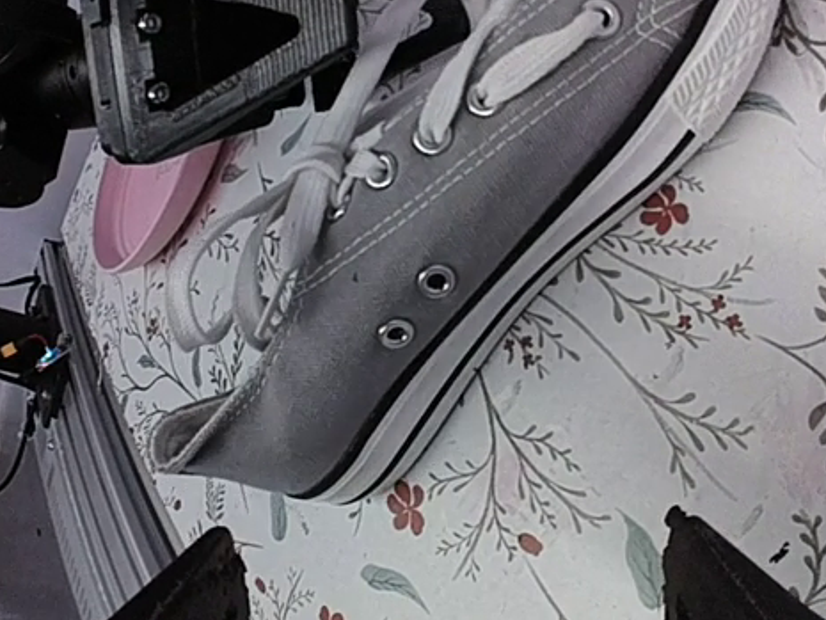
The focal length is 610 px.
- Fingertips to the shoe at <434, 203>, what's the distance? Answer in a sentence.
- Measured from the fingertips, the shoe at <434, 203> is 7.9 centimetres away.
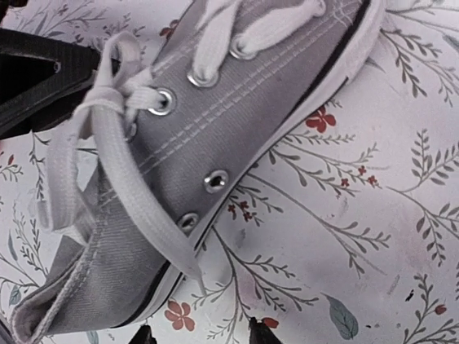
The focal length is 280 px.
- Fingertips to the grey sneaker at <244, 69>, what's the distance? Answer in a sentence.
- Measured from the fingertips, the grey sneaker at <244, 69> is 9.3 centimetres away.
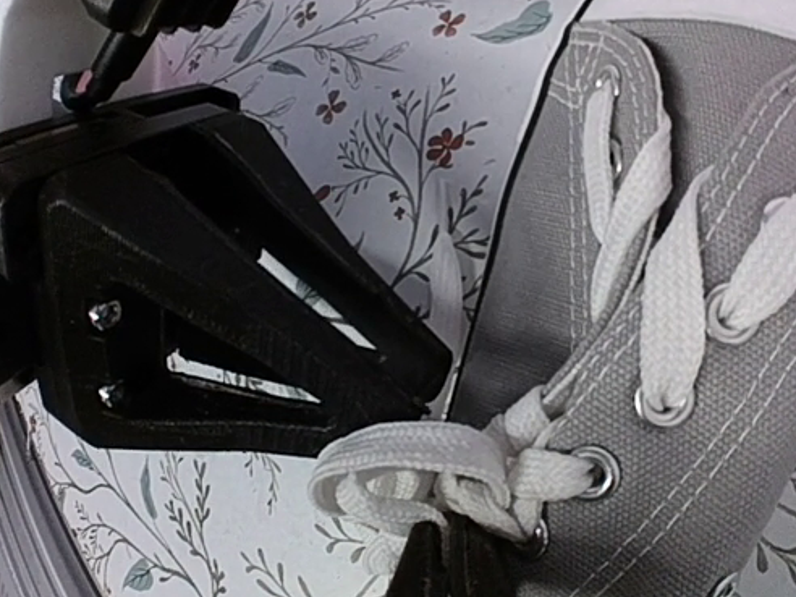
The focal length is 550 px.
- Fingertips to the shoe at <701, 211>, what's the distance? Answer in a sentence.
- Measured from the fingertips, the shoe at <701, 211> is 7.3 centimetres away.
